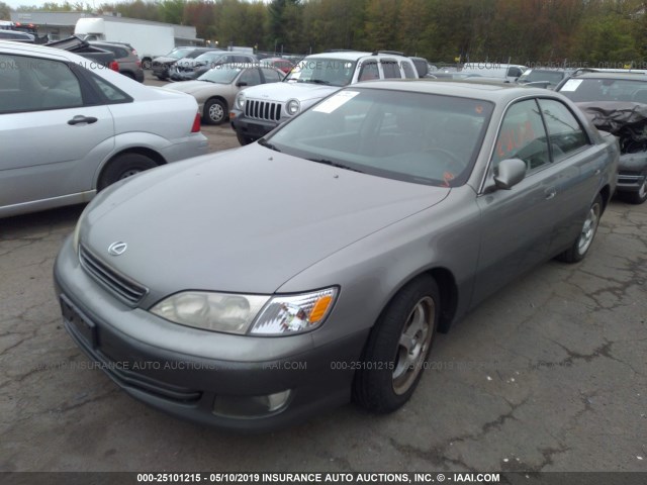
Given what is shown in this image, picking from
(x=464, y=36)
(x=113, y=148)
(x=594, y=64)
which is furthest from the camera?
(x=464, y=36)

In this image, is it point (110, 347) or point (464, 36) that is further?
point (464, 36)

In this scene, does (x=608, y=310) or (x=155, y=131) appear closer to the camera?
(x=608, y=310)

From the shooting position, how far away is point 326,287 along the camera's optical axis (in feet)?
6.71

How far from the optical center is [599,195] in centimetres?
463

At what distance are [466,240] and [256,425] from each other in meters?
1.46

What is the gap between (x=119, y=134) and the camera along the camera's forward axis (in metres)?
4.68

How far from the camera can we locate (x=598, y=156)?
4.29 m

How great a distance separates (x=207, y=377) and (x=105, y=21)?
36.6m

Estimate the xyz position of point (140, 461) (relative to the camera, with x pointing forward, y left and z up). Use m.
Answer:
(2.23, 0.81, -0.97)

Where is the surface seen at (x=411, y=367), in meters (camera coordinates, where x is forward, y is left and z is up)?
(2.68, -0.47, -0.66)

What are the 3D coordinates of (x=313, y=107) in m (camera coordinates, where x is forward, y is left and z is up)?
(3.86, 0.07, 1.03)

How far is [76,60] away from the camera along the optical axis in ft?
15.1

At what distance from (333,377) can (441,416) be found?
2.72ft

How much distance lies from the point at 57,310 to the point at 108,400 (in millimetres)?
1063

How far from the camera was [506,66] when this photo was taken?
81.4 ft

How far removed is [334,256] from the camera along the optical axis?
2.15 metres

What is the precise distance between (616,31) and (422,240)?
40034 millimetres

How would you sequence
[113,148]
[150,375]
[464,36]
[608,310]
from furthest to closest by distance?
[464,36] > [113,148] > [608,310] > [150,375]

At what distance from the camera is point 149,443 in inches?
91.6

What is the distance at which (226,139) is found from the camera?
33.1 feet

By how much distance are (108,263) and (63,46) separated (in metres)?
6.09

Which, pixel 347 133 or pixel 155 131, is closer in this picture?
pixel 347 133
